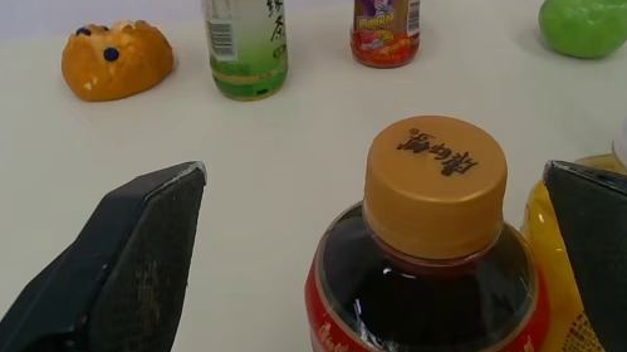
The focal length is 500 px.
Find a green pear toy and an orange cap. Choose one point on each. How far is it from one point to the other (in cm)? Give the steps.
Green pear toy: pixel (592, 11), depth ≈ 41.3 cm
Orange cap: pixel (435, 172), depth ≈ 10.0 cm
Difference across the image ≈ 22.4 cm
Depth difference = 41.3 − 10.0 = 31.3 cm
Straight-line distance = √(difference across the image² + depth difference²) = √(22.4² + 31.3²) = 38.5 cm
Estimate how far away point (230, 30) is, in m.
0.367
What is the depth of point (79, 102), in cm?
40.8
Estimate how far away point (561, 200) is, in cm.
9.8
